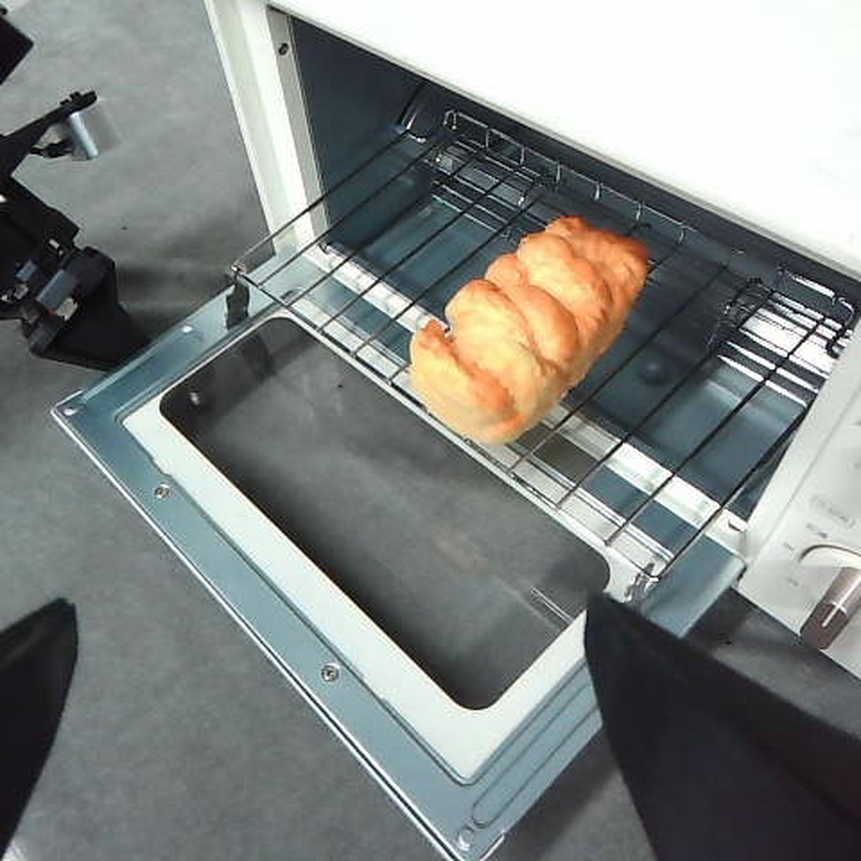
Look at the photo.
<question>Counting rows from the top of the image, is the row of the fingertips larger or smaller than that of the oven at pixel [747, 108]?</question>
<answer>larger</answer>
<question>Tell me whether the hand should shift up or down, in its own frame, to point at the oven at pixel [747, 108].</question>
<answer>up</answer>
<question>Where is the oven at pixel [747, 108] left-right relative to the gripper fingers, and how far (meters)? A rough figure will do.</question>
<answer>right: 0.12 meters</answer>
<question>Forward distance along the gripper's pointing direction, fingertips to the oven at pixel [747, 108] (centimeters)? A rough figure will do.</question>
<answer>around 15 centimeters</answer>
